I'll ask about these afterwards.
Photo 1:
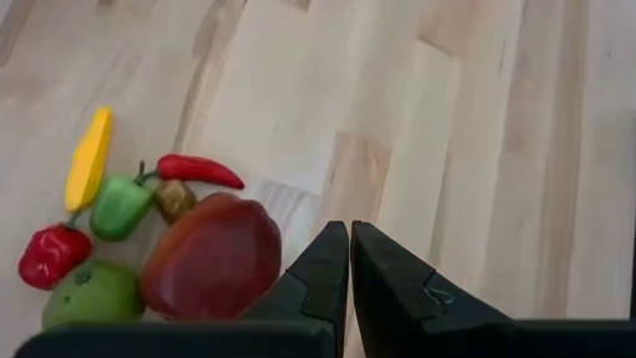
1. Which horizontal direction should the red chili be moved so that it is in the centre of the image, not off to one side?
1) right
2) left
1
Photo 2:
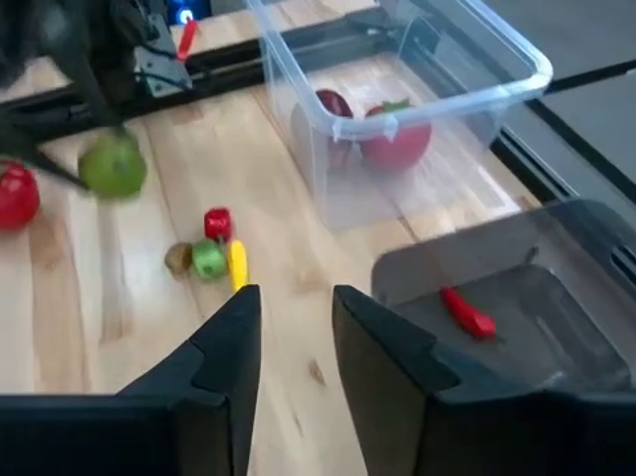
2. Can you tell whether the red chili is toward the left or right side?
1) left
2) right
2
